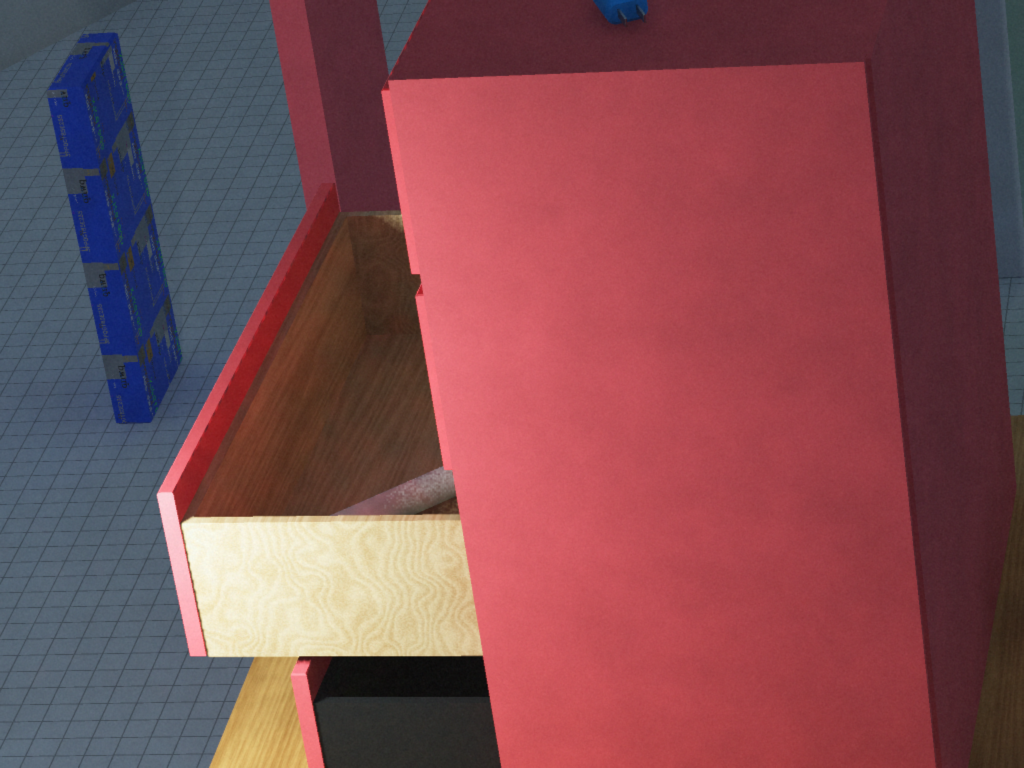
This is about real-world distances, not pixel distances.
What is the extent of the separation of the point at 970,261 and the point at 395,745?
1.859 ft

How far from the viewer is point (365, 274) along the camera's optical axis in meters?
3.25

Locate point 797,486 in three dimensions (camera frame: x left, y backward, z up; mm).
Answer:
(-193, -2680, -69)

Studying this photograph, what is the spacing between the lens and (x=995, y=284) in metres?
3.14

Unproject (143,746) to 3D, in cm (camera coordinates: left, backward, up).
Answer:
(44.2, -476.4, -43.5)

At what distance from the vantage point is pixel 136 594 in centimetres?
507.7

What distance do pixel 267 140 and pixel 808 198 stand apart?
3721mm

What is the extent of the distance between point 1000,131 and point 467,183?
2869mm

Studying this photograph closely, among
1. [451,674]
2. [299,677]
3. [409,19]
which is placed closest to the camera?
[299,677]

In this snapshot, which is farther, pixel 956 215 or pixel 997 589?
pixel 997 589

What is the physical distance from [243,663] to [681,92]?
2447 mm

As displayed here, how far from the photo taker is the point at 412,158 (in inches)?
102.87

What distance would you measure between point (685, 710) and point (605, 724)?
6.0 centimetres

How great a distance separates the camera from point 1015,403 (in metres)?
5.20

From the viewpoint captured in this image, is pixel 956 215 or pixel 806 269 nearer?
pixel 806 269

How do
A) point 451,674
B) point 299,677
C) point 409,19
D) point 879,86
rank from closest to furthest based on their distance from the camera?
point 879,86 → point 299,677 → point 451,674 → point 409,19

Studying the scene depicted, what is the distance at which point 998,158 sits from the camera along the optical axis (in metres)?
5.41

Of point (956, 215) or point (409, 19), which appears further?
point (409, 19)

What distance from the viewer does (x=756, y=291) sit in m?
2.61

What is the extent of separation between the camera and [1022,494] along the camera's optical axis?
3.24 meters

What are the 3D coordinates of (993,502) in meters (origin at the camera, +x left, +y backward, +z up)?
(-0.376, -3.096, -0.092)

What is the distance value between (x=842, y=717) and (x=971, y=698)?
0.21 metres

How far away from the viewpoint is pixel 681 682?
2.78 meters
